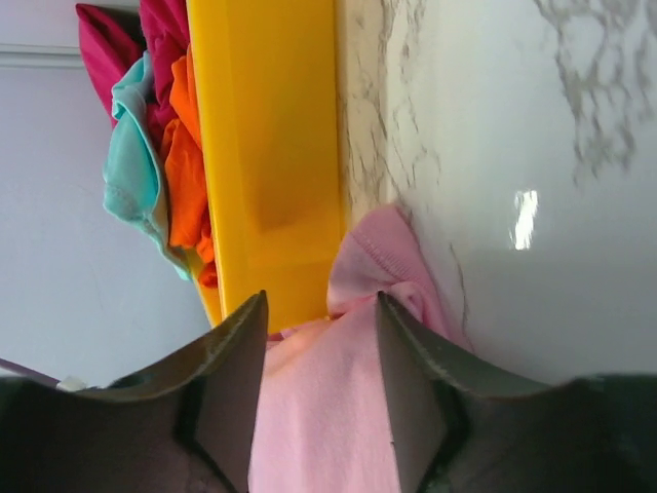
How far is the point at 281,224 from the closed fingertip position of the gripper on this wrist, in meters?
0.04

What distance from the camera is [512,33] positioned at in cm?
9.6

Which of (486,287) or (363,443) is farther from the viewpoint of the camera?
(363,443)

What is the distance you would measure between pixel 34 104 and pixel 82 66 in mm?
101

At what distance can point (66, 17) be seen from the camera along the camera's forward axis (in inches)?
19.93

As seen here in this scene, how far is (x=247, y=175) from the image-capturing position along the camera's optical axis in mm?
149

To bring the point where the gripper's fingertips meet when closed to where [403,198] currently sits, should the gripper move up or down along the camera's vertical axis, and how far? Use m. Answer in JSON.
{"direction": "up", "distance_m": 0.039}

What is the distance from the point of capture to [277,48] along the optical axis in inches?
5.85

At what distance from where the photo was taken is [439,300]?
136 millimetres

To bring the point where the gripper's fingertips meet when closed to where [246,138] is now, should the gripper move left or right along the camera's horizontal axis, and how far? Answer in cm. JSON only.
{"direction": "left", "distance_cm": 2.7}

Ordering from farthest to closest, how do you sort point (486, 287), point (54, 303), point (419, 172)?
1. point (54, 303)
2. point (419, 172)
3. point (486, 287)

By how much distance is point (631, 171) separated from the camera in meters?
0.08

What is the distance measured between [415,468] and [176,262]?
0.21 metres

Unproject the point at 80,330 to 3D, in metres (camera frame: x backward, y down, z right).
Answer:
(-0.781, 0.162, -0.483)

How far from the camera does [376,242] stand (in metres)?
0.14

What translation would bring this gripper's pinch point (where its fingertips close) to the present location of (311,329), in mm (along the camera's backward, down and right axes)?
(-34, 16, -5)

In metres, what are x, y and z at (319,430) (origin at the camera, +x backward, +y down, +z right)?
(-0.166, 0.076, -0.003)

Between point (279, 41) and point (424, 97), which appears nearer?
point (424, 97)

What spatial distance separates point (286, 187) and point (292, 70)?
0.147ft

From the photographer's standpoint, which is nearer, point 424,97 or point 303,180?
point 424,97

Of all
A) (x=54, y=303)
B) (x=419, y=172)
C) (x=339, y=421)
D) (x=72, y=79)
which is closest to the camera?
(x=419, y=172)

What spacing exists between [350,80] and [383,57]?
0.03 metres

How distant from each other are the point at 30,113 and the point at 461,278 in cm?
79.8

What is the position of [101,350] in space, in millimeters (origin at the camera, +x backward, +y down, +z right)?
(-807, 209, -458)

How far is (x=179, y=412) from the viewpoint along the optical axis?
0.196 ft

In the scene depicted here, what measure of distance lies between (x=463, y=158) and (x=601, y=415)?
0.09 meters

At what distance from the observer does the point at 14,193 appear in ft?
2.24
